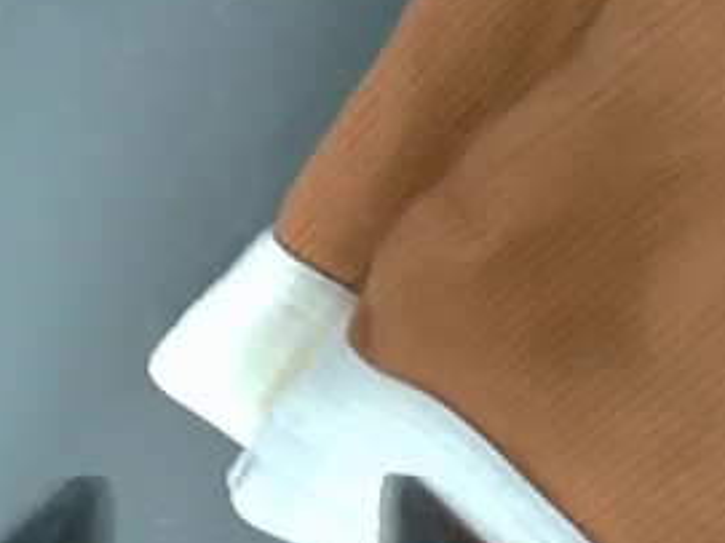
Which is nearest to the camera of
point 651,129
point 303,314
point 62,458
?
point 651,129

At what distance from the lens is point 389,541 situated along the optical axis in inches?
6.32

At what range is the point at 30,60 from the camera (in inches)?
7.11

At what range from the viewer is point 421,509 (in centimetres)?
12.8

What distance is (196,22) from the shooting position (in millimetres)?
173

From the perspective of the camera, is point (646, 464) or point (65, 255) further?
point (65, 255)

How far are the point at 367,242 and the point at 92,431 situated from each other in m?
0.069

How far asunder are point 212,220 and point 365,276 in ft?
0.102

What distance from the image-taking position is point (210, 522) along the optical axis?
0.629 ft

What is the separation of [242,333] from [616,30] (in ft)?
0.240

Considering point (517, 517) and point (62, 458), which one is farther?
point (62, 458)

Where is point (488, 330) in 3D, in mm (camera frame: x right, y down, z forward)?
(18, 9, 152)

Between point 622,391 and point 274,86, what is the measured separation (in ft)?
0.238

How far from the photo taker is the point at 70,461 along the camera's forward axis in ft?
0.643

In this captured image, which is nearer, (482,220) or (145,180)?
(482,220)

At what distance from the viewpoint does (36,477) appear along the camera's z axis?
0.652 ft

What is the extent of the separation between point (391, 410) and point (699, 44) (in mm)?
65

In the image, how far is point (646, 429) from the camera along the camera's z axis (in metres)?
0.148

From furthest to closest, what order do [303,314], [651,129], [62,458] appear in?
1. [62,458]
2. [303,314]
3. [651,129]

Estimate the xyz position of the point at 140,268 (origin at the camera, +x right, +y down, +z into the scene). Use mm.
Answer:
(-39, 0, 184)

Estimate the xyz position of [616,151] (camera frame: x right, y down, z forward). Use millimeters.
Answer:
(34, -16, 146)

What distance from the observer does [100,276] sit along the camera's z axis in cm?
18.6

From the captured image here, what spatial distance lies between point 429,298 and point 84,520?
0.058 meters
